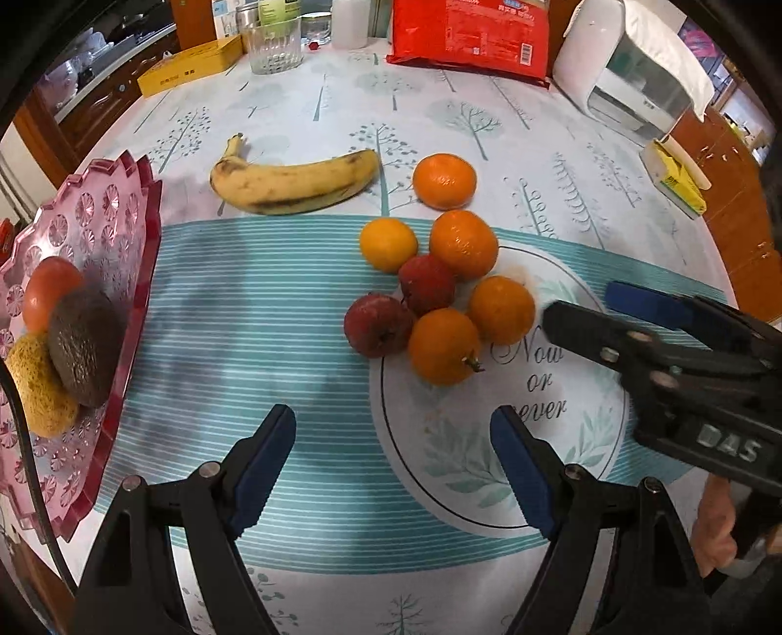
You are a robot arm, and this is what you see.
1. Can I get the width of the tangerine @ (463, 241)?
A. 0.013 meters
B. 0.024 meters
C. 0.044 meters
C.
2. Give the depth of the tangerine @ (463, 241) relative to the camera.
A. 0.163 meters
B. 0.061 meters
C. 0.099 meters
A.
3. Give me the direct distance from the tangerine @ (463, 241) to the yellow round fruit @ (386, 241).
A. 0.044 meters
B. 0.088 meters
A.
